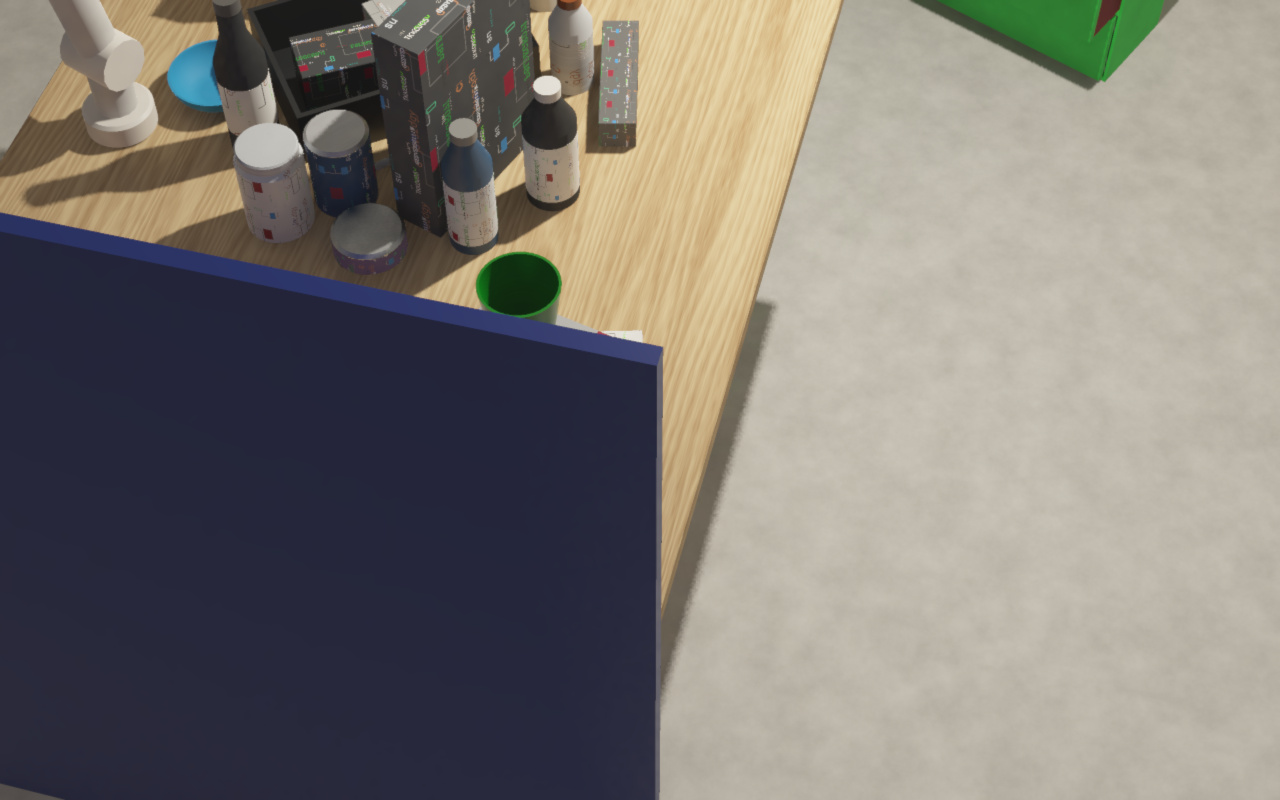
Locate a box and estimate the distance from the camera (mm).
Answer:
(618,83), 2428 mm

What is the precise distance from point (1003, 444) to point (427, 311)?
1.584 m

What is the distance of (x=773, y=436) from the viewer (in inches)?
121.03

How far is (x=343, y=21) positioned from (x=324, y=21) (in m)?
0.025

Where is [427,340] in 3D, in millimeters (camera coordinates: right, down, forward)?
(-175, -49, 1678)

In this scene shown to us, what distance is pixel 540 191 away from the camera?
233.6 centimetres

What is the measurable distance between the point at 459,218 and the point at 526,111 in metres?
0.141

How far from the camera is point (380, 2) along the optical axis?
2.463 meters

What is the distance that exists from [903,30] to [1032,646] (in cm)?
124.8

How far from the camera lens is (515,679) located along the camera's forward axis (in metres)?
2.113

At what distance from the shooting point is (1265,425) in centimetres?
308.3

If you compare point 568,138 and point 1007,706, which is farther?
point 1007,706

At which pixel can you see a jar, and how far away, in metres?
(273, 183), 2.247 metres

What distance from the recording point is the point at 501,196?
2.374 metres

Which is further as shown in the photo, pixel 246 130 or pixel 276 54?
pixel 276 54

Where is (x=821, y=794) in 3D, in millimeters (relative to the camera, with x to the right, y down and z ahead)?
(242, 527, 2722)

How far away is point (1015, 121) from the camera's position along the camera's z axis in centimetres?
346.6

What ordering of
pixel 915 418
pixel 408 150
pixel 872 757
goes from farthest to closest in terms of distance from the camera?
1. pixel 915 418
2. pixel 872 757
3. pixel 408 150

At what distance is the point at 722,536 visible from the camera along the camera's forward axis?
2.967 m
